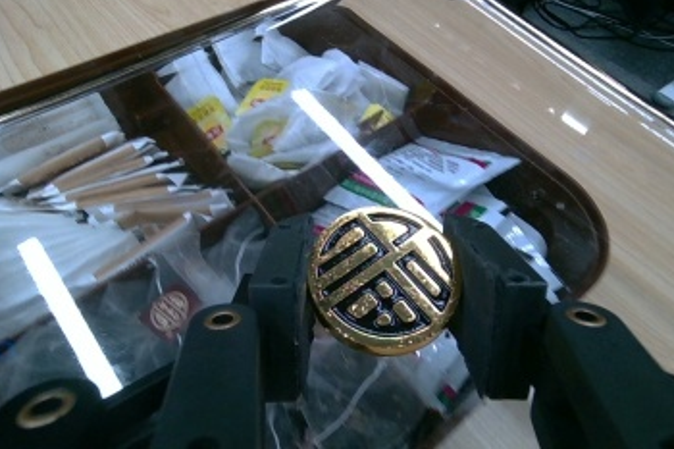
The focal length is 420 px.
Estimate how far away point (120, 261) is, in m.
0.177
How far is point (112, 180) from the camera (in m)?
0.214
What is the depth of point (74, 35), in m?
0.341
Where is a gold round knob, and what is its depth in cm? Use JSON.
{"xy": [384, 288], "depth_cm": 8.8}
